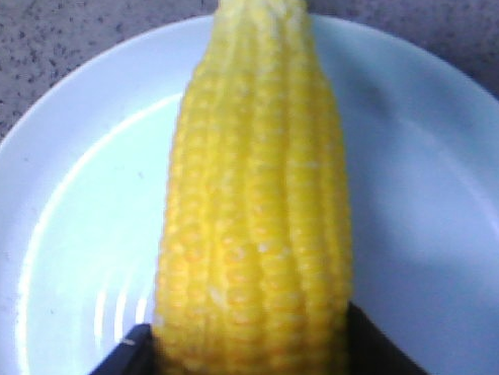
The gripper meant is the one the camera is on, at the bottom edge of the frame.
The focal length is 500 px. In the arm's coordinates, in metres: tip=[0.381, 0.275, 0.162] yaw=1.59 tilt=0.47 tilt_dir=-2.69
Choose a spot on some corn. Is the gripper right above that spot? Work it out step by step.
Corn: pixel (253, 279)
Where the gripper would land: (255, 359)
Error right in the image: about 0.003 m
Error up in the image: about 0.020 m
Image right, in the arm's axes = (cos(yaw), sin(yaw)) = (cos(1.59), sin(1.59)) = (-0.019, 1.000)
Image up, in the arm's axes = (-sin(yaw), cos(yaw)) = (-1.000, -0.019)
Move = error right * image right + error up * image up = 0.003 * (-0.019, 1.000) + 0.020 * (-1.000, -0.019) = (-0.020, 0.003) m
Goal = tip + move = (0.381, 0.275) + (-0.020, 0.003) = (0.361, 0.278) m
Length of the move = sqrt((-0.020)^2 + 0.003^2) = 0.02022 m
Lined up (within 0.02 m)? 0.02022 >= 0.02, so no
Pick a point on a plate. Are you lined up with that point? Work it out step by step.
Plate: pixel (461, 201)
Where the gripper would land: (255, 359)
Error right in the image: about 0.052 m
Error up in the image: about 0.038 m
Image right, in the arm's axes = (cos(yaw), sin(yaw)) = (cos(1.59), sin(1.59)) = (-0.019, 1.000)
Image up, in the arm's axes = (-sin(yaw), cos(yaw)) = (-1.000, -0.019)
Move = error right * image right + error up * image up = 0.052 * (-0.019, 1.000) + 0.038 * (-1.000, -0.019) = (-0.039, 0.051) m
Goal = tip + move = (0.381, 0.275) + (-0.039, 0.051) = (0.342, 0.326) m
Length of the move = sqrt((-0.039)^2 + 0.051^2) = 0.064 m
Lined up (within 0.02 m)? 0.064 >= 0.02, so no
